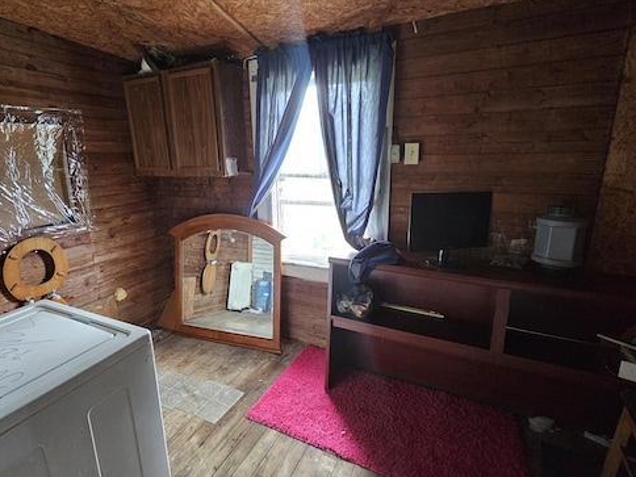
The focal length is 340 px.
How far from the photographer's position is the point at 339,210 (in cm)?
227

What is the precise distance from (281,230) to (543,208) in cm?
165

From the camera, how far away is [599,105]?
6.03 feet

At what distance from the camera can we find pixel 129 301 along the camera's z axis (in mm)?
2677

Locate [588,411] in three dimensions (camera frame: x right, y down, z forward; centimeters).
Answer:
(141, 92, 203)

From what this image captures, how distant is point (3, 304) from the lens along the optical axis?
6.00 ft

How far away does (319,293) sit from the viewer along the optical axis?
2600 mm

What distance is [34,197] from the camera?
189 cm

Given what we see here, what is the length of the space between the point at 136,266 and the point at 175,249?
35 cm

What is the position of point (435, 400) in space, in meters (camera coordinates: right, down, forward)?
(0.69, 0.98, 2.20)

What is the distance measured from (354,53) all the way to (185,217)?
1852 mm

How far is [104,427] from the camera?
3.17 ft

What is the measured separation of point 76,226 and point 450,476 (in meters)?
2.60

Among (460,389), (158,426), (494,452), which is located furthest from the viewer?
(460,389)

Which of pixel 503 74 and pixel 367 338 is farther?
pixel 367 338

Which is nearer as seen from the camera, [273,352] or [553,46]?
[553,46]

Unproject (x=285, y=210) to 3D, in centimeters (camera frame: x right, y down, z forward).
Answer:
(-27, -22, 263)

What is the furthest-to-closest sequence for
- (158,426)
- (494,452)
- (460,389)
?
(460,389) > (494,452) > (158,426)

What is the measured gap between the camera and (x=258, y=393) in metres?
2.14

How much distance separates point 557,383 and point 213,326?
2.27 metres

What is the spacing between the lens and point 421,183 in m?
2.20

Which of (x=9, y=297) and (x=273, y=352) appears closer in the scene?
(x=9, y=297)

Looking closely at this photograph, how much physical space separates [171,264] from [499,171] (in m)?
2.69
